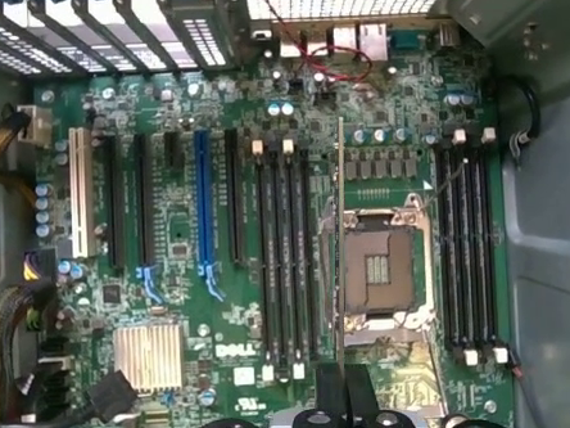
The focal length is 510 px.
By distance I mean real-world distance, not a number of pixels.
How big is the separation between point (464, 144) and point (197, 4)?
19.5 centimetres

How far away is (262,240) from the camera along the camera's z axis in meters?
0.348

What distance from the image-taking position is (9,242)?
0.329 m

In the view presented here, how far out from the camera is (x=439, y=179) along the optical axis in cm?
34.6

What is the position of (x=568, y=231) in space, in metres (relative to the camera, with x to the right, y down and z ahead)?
(0.156, 0.010, 0.272)

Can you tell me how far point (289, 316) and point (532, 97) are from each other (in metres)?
0.209

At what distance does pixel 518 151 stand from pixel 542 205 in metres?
0.042

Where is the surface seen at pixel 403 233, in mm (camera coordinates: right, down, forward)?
(82, 13, 348)

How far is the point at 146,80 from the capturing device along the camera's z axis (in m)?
0.351

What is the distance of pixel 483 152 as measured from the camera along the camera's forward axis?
34.4cm

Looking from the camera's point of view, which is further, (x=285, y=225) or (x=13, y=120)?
(x=285, y=225)

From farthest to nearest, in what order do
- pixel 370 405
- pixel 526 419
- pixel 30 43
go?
pixel 526 419, pixel 30 43, pixel 370 405

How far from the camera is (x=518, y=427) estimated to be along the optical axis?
1.138 ft

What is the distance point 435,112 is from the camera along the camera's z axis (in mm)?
348

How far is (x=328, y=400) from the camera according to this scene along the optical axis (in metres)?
0.114

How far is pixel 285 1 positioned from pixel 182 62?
89mm

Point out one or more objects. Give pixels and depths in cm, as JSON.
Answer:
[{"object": "socket", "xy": [380, 267], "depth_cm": 35.0}]

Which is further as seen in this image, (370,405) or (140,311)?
(140,311)
